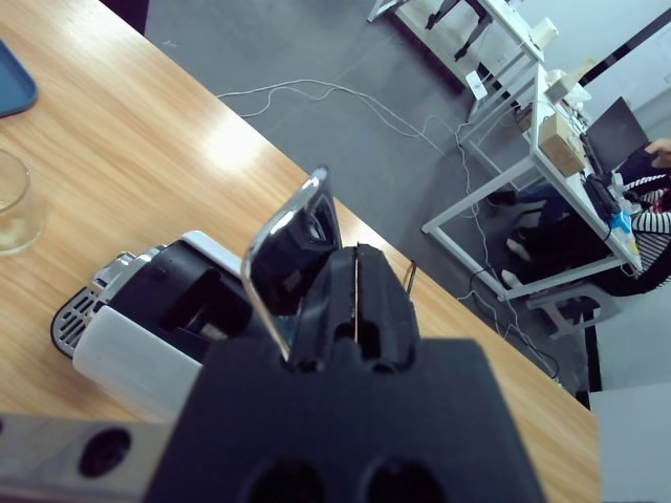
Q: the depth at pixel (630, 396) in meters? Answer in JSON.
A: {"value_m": 1.75}
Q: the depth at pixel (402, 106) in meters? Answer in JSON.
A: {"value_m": 2.44}
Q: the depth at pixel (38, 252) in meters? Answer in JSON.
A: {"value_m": 0.31}
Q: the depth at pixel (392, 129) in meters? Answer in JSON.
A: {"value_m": 2.23}
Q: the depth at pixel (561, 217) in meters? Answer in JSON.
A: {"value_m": 2.30}
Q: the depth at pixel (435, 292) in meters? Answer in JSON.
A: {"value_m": 0.60}
